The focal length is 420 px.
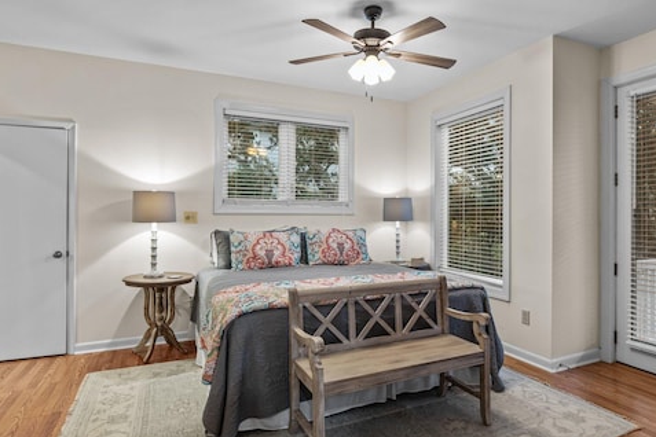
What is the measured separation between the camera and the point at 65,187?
149 inches

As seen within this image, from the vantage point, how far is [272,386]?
2343mm

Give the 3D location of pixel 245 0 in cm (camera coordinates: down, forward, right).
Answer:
(-144, 280, -54)

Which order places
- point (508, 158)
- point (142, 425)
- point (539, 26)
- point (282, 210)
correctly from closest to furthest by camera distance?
point (142, 425), point (539, 26), point (508, 158), point (282, 210)

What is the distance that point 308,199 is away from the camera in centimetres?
473

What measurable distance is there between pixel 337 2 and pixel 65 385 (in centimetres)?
331

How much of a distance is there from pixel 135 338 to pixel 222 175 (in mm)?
1742

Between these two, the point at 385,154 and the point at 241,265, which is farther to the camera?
the point at 385,154

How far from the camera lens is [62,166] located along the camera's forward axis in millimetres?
3770

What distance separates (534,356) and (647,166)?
1754mm

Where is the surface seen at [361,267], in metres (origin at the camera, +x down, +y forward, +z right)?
(0.46, 3.96, 0.32)

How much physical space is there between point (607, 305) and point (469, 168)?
1.77m

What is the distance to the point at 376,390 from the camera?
2.65 meters

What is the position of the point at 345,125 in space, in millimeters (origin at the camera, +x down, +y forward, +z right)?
(-1084, 4869, 219)

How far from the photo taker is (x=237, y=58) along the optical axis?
3843mm

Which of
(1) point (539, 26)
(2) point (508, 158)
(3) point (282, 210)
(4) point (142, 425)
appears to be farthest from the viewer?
(3) point (282, 210)

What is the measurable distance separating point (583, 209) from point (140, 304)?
4024 mm

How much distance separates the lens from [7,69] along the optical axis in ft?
11.9

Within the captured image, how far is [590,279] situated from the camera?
11.2ft

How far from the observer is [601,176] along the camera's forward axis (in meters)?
3.41

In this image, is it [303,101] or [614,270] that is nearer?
[614,270]

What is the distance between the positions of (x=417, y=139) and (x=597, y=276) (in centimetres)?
247

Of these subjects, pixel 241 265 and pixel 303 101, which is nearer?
pixel 241 265
